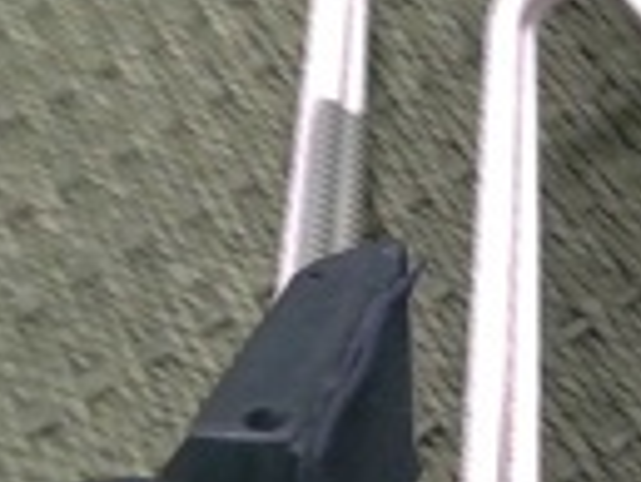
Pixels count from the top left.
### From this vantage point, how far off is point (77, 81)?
Approximately 0.279 m.

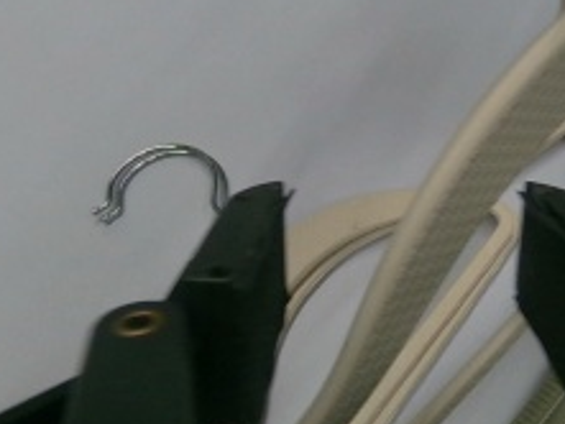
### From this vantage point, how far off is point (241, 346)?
Approximately 0.078 m.

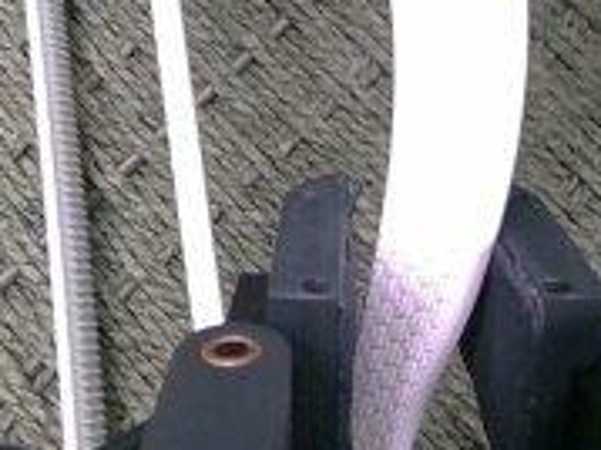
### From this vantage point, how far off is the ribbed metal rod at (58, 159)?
Approximately 0.176 m.

